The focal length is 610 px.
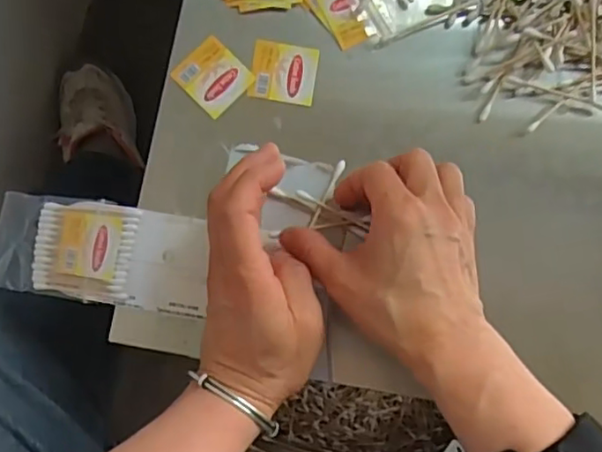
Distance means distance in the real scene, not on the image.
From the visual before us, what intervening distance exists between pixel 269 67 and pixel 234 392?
211 mm

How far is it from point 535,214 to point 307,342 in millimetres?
189

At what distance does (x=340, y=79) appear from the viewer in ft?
2.068

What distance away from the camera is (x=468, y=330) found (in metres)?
0.317

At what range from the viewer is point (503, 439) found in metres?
0.290

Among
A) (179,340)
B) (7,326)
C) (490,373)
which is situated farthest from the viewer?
(7,326)

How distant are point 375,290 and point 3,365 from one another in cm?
26.3

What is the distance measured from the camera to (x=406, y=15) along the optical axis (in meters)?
0.419

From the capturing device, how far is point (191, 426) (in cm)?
31.4

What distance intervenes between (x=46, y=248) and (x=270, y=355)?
180 mm

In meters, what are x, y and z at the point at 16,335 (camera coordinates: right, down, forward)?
(-0.207, 0.079, 0.441)

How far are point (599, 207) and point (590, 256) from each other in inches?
1.31

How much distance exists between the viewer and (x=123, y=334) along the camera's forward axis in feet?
1.261

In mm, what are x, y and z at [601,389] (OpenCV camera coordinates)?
(193, 105, 396)

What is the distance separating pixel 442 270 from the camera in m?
0.328

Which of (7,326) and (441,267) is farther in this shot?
(7,326)

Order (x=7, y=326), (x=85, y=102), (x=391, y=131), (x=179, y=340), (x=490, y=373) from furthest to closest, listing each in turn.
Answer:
(x=85, y=102) > (x=391, y=131) > (x=7, y=326) > (x=179, y=340) > (x=490, y=373)

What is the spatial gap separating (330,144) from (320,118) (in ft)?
0.094

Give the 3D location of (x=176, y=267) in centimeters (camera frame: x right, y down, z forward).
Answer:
(-8.0, 2.7, 39.3)

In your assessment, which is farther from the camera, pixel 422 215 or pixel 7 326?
pixel 7 326

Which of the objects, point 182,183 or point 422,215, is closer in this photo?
point 422,215

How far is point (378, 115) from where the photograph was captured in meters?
0.635

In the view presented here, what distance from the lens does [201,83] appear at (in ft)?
1.332
